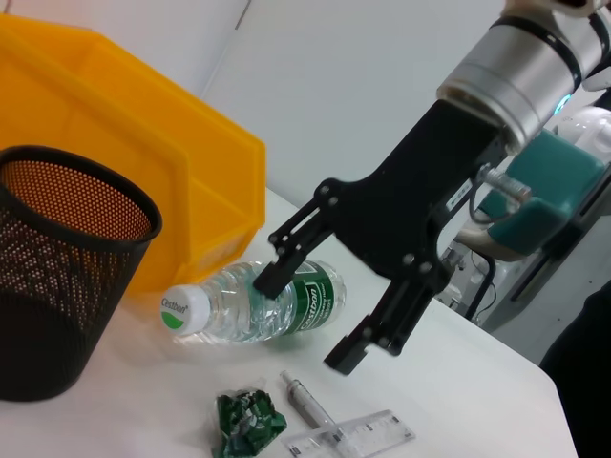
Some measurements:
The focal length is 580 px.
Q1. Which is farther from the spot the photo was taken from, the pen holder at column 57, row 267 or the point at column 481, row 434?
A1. The point at column 481, row 434 is the farther one.

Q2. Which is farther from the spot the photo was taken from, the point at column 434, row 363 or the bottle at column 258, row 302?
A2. The point at column 434, row 363 is the farther one.

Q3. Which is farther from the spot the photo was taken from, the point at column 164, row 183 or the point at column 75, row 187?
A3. The point at column 164, row 183 is the farther one.

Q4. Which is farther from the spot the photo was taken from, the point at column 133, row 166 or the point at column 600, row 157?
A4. The point at column 600, row 157 is the farther one.

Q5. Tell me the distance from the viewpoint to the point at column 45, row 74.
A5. It's about 37.8 centimetres away.

